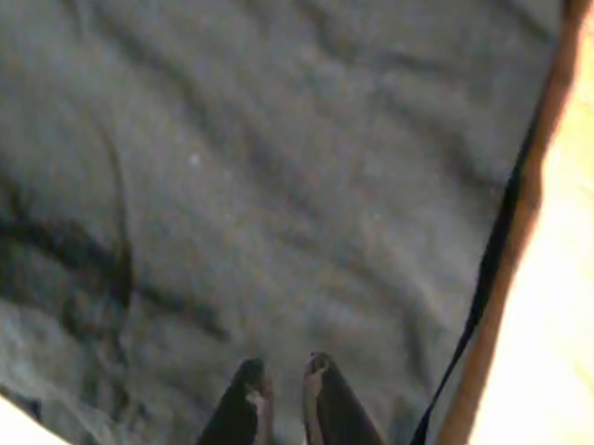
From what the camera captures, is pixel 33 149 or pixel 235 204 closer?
pixel 235 204

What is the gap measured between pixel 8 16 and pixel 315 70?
0.16 m

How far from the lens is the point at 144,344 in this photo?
0.762 ft

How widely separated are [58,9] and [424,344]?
7.77 inches

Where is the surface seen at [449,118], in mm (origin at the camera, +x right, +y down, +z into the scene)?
(43, -29, 162)

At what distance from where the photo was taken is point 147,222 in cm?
22.4

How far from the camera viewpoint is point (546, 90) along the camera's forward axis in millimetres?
149

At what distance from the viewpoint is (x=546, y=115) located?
0.489 feet

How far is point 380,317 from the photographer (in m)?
0.18

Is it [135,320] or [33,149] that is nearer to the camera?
[135,320]

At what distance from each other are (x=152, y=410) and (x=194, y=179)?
9.3cm

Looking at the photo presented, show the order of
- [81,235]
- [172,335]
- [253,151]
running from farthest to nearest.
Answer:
[81,235] → [172,335] → [253,151]

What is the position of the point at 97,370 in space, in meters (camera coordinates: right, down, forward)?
(-0.082, 0.061, 0.240)

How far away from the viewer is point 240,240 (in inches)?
7.98

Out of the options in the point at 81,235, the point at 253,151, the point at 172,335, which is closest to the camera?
the point at 253,151

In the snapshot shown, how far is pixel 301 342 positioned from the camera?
19.4cm

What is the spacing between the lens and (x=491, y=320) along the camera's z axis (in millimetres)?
163

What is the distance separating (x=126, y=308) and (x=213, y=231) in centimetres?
5.7

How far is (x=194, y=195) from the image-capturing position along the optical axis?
0.693 feet

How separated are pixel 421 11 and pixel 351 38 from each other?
0.02 m

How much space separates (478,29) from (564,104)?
30 mm

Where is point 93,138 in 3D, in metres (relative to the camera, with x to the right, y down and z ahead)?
(-0.083, -0.035, 0.234)

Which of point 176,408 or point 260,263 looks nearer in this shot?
point 260,263
